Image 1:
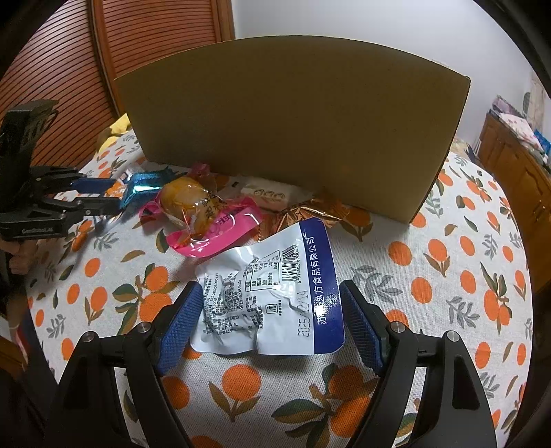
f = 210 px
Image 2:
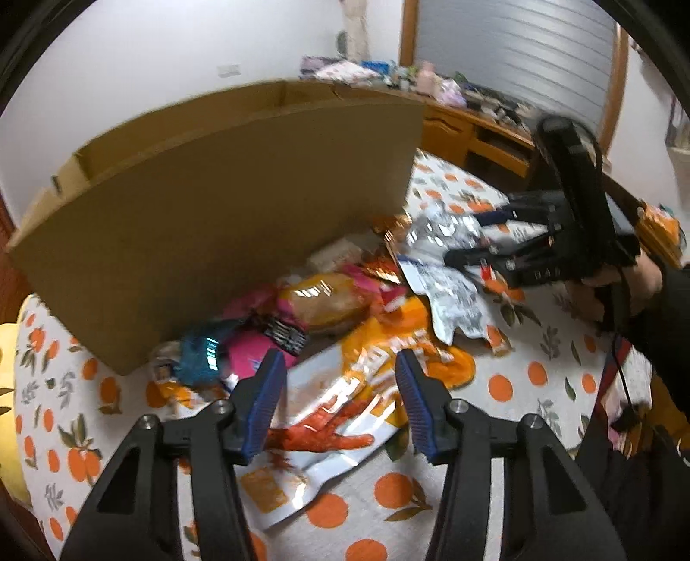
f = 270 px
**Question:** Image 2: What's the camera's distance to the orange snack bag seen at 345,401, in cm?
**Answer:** 12.6 cm

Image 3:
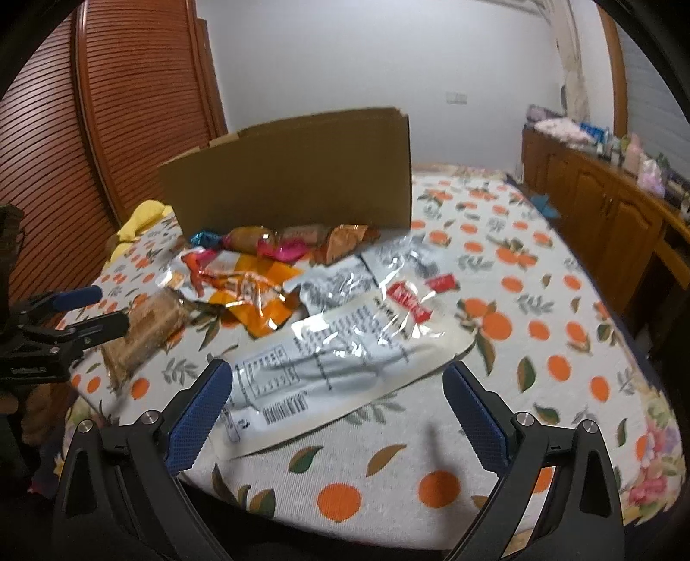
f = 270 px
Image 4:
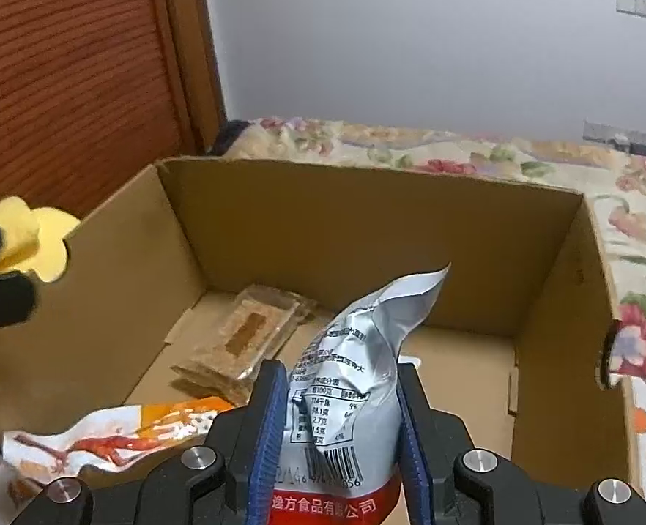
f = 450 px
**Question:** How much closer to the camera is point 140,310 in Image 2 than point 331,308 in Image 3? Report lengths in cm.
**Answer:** 6.1 cm

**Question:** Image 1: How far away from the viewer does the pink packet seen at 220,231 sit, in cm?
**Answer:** 13.5 cm

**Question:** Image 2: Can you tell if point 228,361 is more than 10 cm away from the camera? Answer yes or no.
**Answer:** yes

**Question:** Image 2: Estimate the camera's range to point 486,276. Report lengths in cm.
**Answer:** 21.6 cm

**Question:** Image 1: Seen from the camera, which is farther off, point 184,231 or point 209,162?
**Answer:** point 209,162

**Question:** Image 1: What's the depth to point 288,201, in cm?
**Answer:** 15.1 cm

